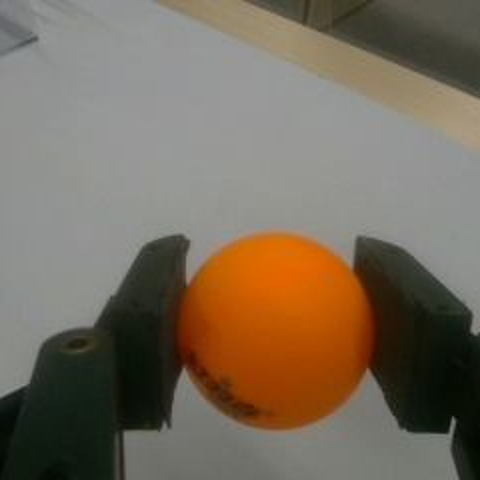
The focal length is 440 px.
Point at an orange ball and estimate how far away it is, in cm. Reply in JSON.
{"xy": [275, 323], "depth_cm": 7.2}
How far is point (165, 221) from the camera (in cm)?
22.7
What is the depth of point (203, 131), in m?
0.274
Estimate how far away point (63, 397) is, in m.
0.056
